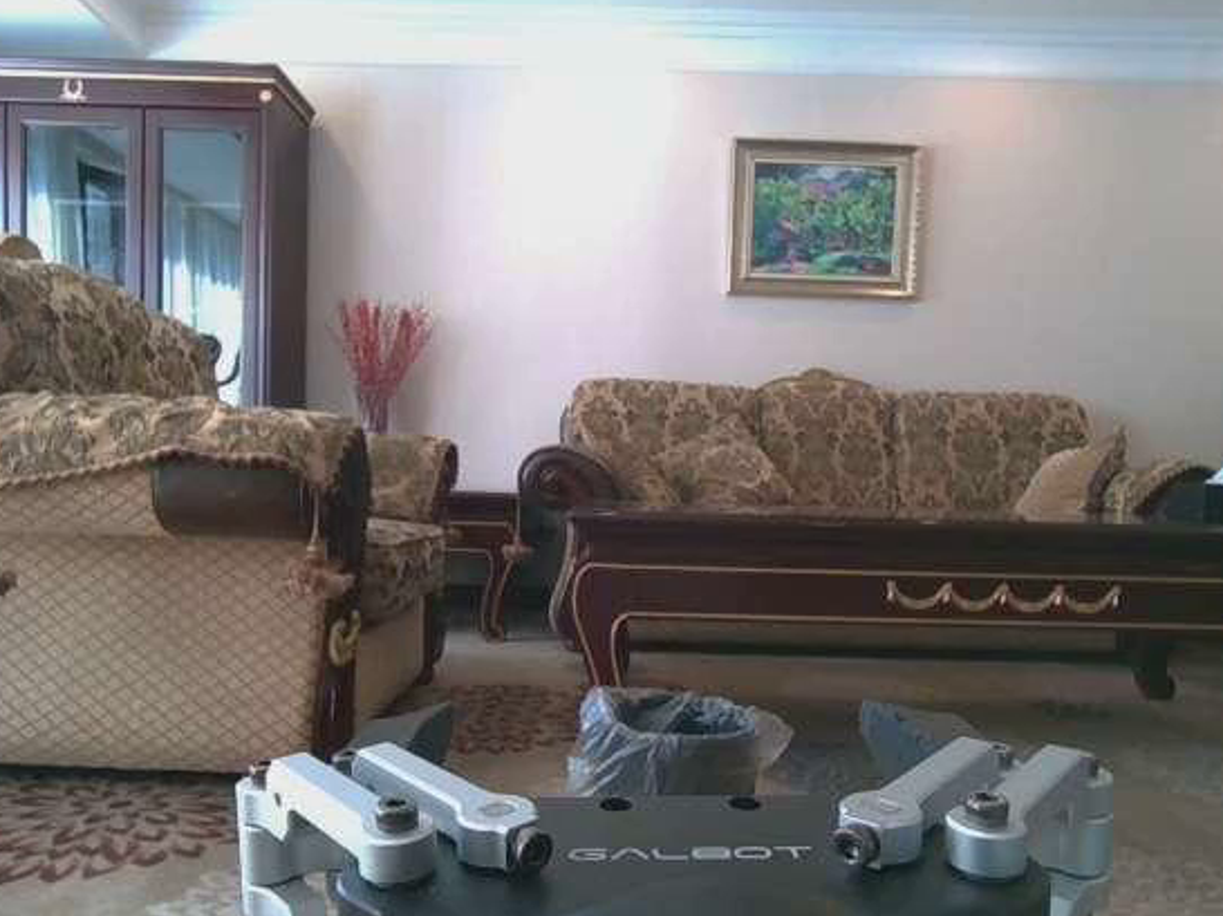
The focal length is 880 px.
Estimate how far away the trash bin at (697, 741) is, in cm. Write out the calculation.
Actual span ≈ 27.4 cm
Opposite edges: (579, 741), (789, 741)
Apparent span = 789 - 579 = 210 px
Depth = focal length * actual span / apparent span = 880 * 27.4 / 210 = 114.8 cm
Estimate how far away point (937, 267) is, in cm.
362.7
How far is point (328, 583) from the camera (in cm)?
133.0
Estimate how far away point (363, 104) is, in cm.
360.0
